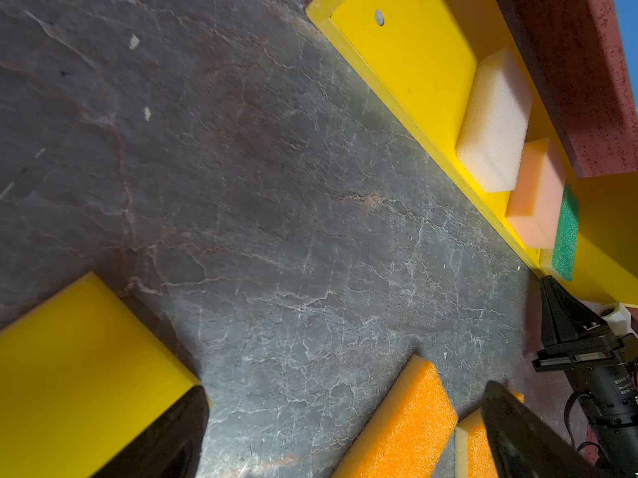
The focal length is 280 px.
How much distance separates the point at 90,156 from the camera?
0.128 meters

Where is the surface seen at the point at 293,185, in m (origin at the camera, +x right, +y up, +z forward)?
(-0.015, 0.031, 0.177)

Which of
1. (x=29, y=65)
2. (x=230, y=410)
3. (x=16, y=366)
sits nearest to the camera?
(x=16, y=366)

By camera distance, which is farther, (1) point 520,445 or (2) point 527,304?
(2) point 527,304

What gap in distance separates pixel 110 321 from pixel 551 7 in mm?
554

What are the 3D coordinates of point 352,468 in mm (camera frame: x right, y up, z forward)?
(23, -143, 189)

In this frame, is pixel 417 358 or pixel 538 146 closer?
pixel 417 358

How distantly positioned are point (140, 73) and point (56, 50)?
0.088 feet

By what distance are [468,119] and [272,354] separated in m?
0.247

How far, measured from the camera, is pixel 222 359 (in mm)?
157

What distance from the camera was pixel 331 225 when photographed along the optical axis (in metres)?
0.193

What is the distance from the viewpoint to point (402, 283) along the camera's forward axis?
0.757 feet

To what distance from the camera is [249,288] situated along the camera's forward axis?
0.164 metres

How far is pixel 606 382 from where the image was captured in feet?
0.908

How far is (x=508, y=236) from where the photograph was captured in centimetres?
31.9

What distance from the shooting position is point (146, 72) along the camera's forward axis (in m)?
0.138

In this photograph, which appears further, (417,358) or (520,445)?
(417,358)

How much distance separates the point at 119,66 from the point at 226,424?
0.169 metres

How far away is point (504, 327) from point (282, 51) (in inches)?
14.22

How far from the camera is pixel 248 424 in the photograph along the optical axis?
0.164m

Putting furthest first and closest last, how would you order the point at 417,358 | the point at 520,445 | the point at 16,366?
the point at 417,358
the point at 16,366
the point at 520,445

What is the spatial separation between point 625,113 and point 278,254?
0.607 m

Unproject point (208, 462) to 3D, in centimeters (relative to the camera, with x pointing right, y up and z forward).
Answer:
(-5.6, -10.8, 15.3)
